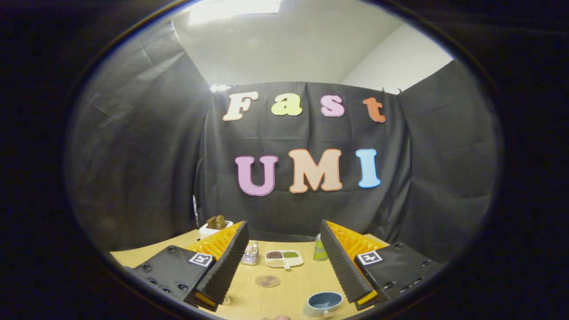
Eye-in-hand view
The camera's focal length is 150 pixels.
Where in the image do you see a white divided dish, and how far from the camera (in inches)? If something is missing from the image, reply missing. (284,258), 20.2 inches
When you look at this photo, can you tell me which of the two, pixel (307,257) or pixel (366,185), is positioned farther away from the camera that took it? pixel (366,185)
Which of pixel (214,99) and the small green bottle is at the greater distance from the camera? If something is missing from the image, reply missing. pixel (214,99)
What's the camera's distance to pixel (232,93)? about 43.4 inches
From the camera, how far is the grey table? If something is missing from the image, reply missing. missing
